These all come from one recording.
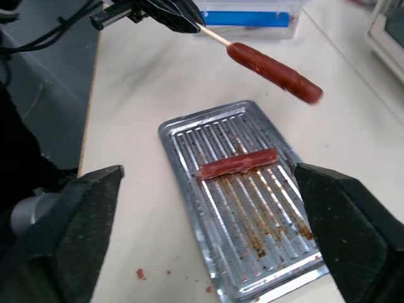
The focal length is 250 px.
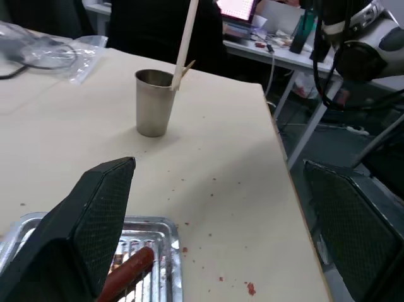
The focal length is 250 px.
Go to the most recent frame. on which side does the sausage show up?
left
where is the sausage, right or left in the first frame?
right
